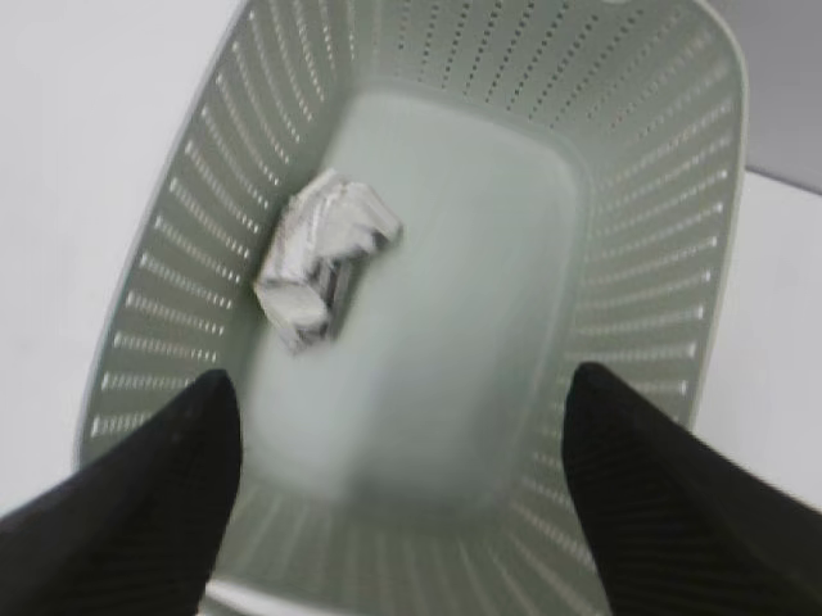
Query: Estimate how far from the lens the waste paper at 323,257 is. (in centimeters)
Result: It's 24.5 cm away.
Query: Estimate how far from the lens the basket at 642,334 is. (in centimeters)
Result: It's 19.9 cm away.
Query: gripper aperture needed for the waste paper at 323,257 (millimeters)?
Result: Best guess: 37 mm.
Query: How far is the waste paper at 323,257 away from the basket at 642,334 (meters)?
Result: approx 0.120 m
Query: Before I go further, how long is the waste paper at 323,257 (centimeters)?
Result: It comes to about 6.6 cm.
